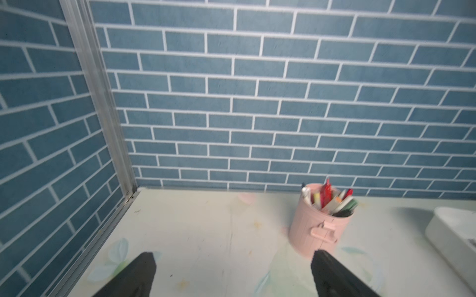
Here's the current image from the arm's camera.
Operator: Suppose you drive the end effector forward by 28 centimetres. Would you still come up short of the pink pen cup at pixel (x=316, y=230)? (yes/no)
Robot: No
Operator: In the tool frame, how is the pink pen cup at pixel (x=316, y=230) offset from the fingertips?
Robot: It's 6.0 inches to the right, 6.4 inches down and 6.0 inches forward.
